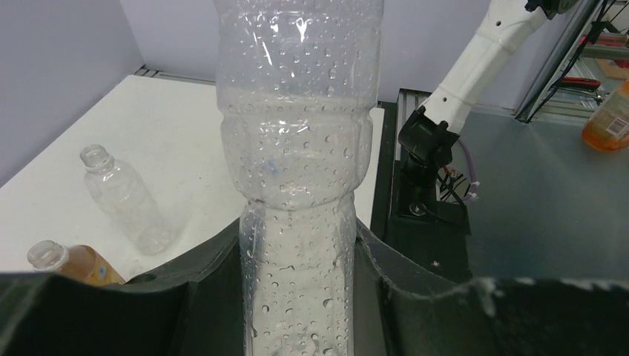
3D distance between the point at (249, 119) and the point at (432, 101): 47.9 cm.
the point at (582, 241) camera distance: 55.0 cm.
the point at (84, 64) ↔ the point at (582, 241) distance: 109.0 cm.
